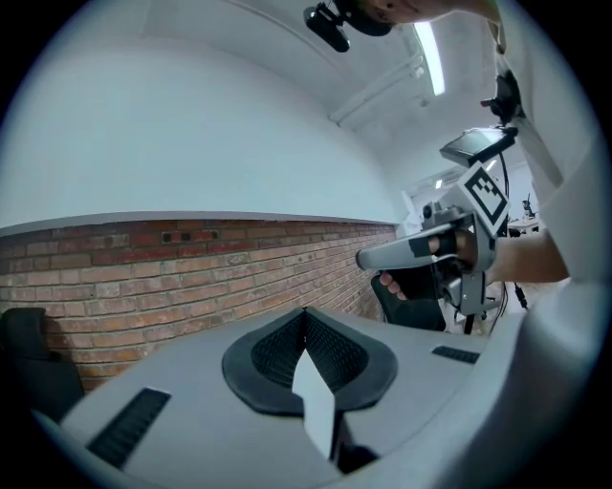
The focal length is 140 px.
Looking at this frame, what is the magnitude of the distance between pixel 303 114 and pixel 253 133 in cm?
76.8

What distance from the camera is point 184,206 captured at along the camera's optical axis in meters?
0.37

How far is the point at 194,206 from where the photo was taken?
39.8 centimetres

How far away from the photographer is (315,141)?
1026mm

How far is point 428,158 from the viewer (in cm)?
205.8

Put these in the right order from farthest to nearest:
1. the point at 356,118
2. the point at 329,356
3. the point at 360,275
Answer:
the point at 356,118, the point at 360,275, the point at 329,356

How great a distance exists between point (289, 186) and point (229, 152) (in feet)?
1.06

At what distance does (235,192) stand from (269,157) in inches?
11.82

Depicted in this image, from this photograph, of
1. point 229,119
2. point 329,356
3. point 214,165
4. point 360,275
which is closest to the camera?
point 329,356

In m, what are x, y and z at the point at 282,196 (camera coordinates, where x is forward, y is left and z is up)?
(0.665, 0.107, 0.216)

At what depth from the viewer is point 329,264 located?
39.01 inches

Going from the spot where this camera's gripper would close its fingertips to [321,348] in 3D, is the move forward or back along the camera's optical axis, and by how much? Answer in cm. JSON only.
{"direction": "back", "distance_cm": 2.6}

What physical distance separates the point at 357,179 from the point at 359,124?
144.4cm

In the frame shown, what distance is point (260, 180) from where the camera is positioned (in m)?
0.60

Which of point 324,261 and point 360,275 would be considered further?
point 360,275

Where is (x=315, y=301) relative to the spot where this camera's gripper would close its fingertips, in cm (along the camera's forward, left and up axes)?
(71.4, -5.3, -30.8)

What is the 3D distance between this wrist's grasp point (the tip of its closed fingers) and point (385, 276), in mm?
112

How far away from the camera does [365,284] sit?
128.4 cm

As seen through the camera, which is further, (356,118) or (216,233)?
(356,118)

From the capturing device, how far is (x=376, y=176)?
2.08 meters

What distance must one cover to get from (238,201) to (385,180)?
10.112 ft

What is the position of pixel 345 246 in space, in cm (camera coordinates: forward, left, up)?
(118.6, -34.4, -4.7)

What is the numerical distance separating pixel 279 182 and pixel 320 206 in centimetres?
29.5

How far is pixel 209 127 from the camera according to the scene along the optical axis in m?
0.46

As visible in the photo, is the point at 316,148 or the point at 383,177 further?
the point at 383,177

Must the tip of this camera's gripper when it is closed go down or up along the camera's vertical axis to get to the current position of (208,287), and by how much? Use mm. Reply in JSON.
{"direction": "down", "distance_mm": 126}

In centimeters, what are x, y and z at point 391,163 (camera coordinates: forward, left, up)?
(257.7, -184.7, 165.9)
